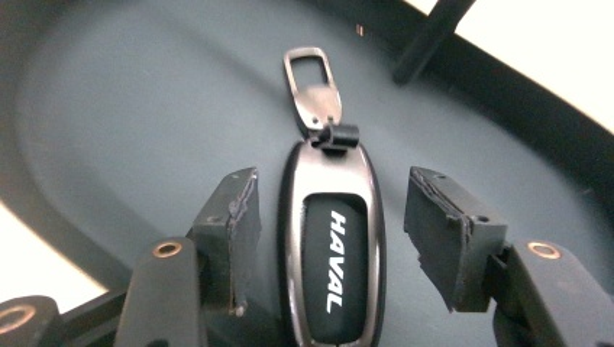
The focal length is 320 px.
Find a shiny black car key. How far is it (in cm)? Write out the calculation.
Pixel: (330, 216)
Edges: (281, 198), (378, 195)
Size in the image = √((378 - 281)² + (198 - 195)²) = 97 px
Physical size ≈ 3.3 cm
Distance from the camera = focal length × physical size / size in the image = 320 × 3.3 / 97 = 10.9 cm
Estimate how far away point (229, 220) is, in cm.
7.1
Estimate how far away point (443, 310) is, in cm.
12.9
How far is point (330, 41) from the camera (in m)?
0.159
